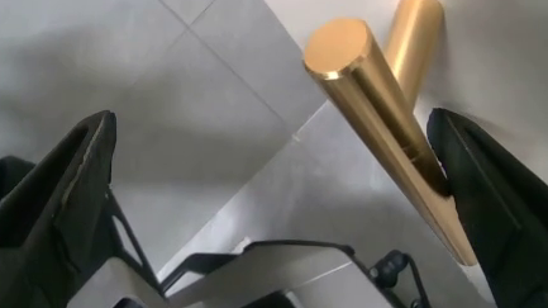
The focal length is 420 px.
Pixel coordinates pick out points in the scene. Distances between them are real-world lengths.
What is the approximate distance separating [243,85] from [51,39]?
0.340m

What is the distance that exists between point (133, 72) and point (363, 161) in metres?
0.477

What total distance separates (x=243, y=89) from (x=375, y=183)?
0.311 metres

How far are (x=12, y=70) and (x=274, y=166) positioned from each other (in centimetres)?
57.0

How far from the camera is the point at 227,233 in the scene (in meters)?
0.967

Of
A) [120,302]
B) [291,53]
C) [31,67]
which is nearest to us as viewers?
[120,302]

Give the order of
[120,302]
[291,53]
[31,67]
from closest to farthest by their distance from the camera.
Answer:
[120,302] → [31,67] → [291,53]

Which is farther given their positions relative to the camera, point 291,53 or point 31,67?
point 291,53

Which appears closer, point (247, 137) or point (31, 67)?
point (31, 67)

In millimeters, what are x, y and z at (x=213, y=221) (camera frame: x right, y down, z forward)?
(-148, 162, 1006)

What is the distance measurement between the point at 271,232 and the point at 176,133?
0.304 meters

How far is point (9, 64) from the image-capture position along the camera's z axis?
1.803 ft

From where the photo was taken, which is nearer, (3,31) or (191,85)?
(3,31)

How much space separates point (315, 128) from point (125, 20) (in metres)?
0.492

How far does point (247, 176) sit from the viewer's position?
96.5 centimetres

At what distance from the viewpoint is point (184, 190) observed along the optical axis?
0.892 m

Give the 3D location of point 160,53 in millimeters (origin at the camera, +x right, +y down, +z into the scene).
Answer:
(-183, -161, 648)

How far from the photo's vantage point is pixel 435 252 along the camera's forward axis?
723mm

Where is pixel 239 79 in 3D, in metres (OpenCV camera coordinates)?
(-0.063, -0.138, 0.759)

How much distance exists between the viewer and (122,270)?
0.424 m

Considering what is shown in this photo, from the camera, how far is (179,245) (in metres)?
1.018

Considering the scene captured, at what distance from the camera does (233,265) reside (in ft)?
2.105

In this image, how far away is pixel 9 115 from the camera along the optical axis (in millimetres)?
598
